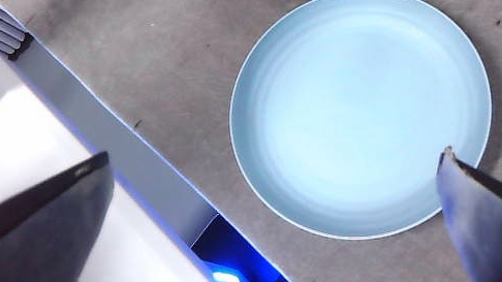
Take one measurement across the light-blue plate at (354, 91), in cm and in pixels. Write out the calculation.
True span ≈ 20.2 cm
Edge pixels: (276, 213), (441, 13)
Span in the image = √((441 − 276)² + (213 − 13)²) = 259 px
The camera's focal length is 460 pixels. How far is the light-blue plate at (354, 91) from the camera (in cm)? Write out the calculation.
Depth = focal length × true span / span in the image = 460 × 20.2 / 259 = 35.9 cm
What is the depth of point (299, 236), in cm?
36.2
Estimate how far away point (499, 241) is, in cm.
10.3
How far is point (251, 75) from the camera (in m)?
0.409
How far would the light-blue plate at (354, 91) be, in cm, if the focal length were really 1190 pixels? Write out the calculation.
Depth = focal length × true span / span in the image = 1190 × 20.2 / 259 = 92.8 cm
